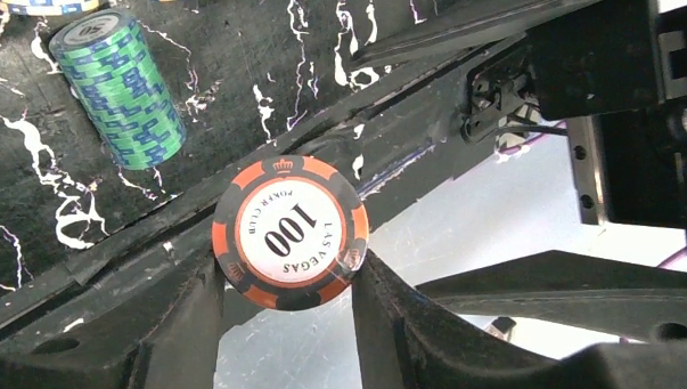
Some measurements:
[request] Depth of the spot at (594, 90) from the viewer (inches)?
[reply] ~7.2 inches
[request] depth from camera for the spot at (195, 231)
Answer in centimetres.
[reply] ~33.5 centimetres
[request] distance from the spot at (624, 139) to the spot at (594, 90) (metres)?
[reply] ~0.026 metres
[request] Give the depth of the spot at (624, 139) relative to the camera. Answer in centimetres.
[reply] ~19.4 centimetres
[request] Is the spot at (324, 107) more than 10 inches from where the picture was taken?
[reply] yes
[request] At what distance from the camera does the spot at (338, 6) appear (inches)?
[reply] ~12.6 inches
